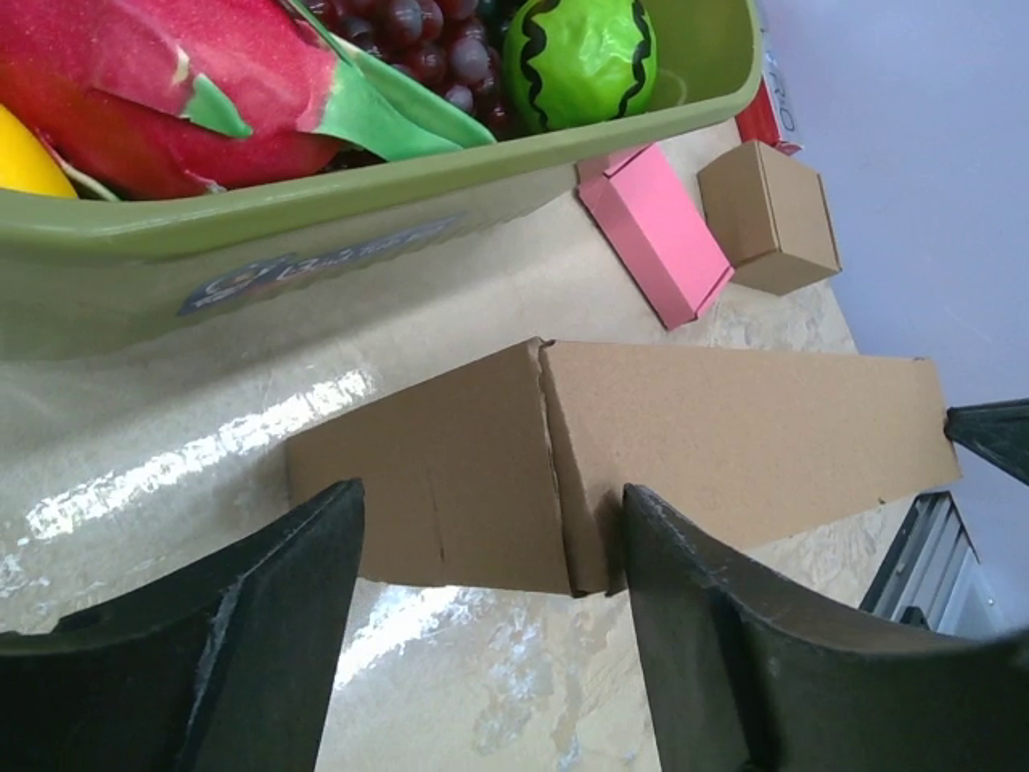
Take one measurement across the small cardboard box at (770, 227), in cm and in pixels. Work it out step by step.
Actual span ≈ 14.3 cm
Edge pixels: (750, 142), (786, 292)
Span in the image = sqrt((786 - 750)^2 + (292 - 142)^2) = 154 px
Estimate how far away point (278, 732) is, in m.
0.095
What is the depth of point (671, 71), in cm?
33.3
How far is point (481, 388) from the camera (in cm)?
17.1
